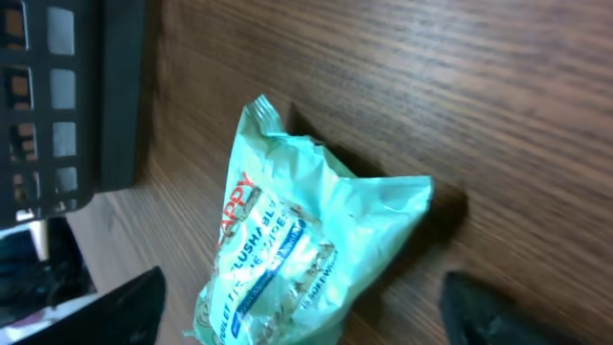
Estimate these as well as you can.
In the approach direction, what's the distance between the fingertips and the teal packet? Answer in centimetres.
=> 1.4 centimetres
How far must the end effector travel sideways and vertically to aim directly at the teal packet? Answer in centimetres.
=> right 0.5 centimetres; up 1.3 centimetres
